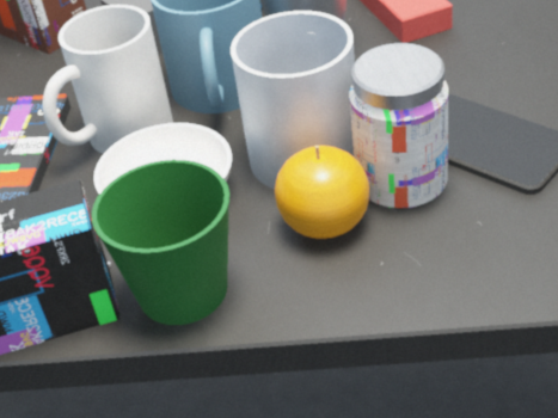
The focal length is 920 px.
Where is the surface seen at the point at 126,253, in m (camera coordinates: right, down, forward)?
(-0.090, 0.026, 0.541)

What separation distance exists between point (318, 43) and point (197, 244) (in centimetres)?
21.5

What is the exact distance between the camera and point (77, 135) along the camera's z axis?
71.4 centimetres

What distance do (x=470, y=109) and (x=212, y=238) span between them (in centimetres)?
26.8

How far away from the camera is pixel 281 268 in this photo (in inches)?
24.56

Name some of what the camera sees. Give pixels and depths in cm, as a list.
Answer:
- mug (109, 77): 68.5 cm
- phone (506, 146): 67.9 cm

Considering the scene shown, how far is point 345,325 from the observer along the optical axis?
0.581 m

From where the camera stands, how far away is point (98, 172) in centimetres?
67.4

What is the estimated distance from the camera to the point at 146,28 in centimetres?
69.0

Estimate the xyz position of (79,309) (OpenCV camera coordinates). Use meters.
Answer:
(-0.127, 0.065, 0.589)

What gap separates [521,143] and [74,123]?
1.197ft

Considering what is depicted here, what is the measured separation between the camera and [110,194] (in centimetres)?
58.4

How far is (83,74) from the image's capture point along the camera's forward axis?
2.258ft

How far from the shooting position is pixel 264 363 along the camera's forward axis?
58.8cm

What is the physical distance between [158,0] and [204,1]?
2.06 inches
